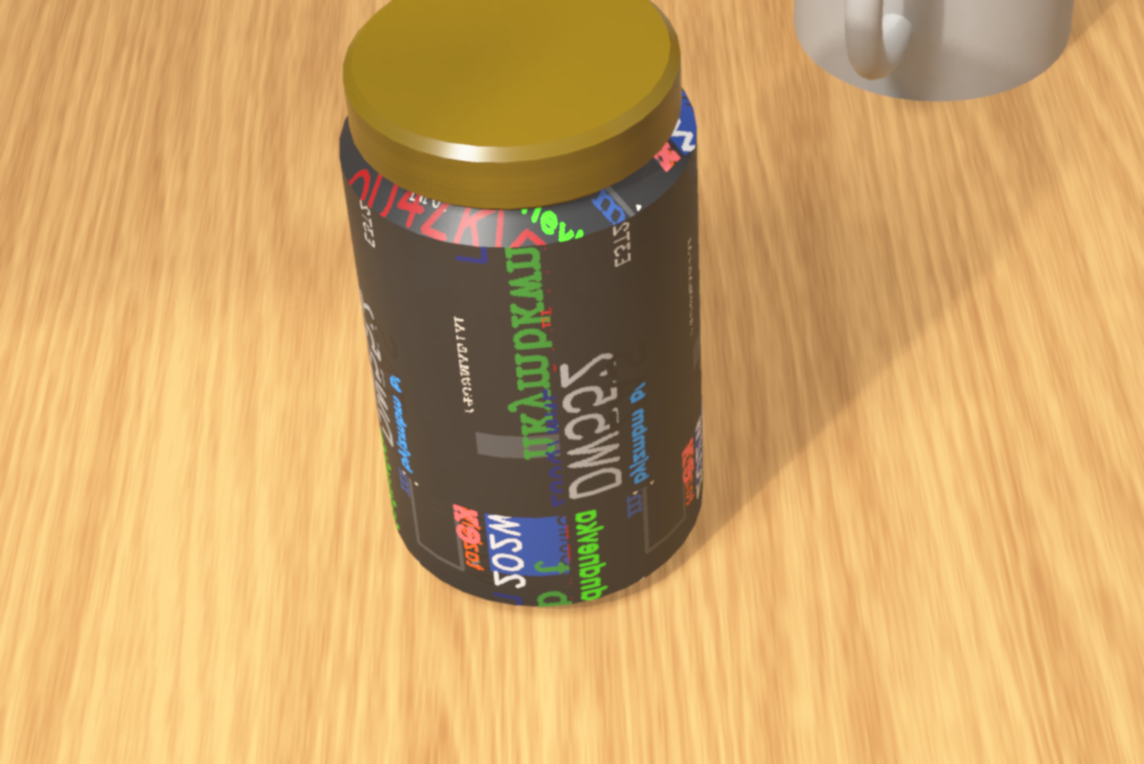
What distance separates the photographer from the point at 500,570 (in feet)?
1.644

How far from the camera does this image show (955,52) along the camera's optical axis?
634 millimetres

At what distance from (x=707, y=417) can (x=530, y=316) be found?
117 millimetres

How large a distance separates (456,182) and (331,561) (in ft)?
0.421

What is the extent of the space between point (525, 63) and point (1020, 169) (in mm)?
217

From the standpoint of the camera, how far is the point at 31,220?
0.627 meters

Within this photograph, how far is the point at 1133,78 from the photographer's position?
64.8cm

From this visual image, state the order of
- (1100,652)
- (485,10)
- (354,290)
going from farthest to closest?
(354,290) → (1100,652) → (485,10)

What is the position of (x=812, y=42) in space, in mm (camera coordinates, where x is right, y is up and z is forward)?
(69, 97, 659)

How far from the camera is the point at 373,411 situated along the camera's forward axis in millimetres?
564

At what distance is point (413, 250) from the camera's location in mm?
446

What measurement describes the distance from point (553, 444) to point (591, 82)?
7.7 centimetres

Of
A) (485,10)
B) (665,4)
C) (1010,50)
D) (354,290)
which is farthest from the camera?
(665,4)

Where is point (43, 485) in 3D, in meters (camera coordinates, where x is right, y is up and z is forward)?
(-0.126, -0.025, 0.552)

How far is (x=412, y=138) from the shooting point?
432mm

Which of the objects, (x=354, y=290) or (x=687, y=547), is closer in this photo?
(x=687, y=547)

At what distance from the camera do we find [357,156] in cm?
45.6

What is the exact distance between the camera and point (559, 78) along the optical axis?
0.442m

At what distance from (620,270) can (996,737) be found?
0.422ft

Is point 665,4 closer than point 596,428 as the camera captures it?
No

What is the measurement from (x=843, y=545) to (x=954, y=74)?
17.3cm

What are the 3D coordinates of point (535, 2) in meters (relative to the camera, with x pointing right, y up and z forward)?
(-0.007, 0.076, 0.462)

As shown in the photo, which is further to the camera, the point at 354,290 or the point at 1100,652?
the point at 354,290
